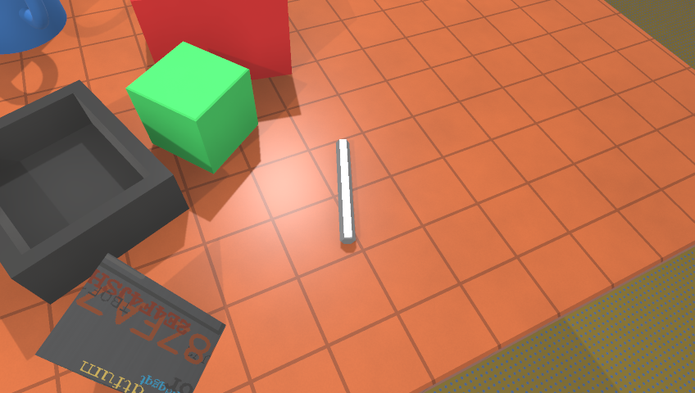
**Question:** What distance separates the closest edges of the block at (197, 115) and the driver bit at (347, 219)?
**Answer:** 59 mm

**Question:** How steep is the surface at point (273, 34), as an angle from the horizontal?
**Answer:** 90 deg

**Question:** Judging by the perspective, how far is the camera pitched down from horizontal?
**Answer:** 56 deg

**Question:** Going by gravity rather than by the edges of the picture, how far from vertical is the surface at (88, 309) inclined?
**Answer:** 40 deg

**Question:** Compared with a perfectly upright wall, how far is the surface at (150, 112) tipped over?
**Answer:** 0 deg

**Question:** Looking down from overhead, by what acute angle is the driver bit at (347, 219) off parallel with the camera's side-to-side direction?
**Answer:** 87 deg

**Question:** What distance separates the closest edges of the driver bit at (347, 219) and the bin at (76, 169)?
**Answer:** 94 mm

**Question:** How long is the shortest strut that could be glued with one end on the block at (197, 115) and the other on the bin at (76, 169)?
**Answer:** 12 mm

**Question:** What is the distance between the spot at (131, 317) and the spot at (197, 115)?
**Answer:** 114 mm

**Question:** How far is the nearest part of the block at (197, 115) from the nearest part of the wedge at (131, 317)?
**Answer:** 88 mm

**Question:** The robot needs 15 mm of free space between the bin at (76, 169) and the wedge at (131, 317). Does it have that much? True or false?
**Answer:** true

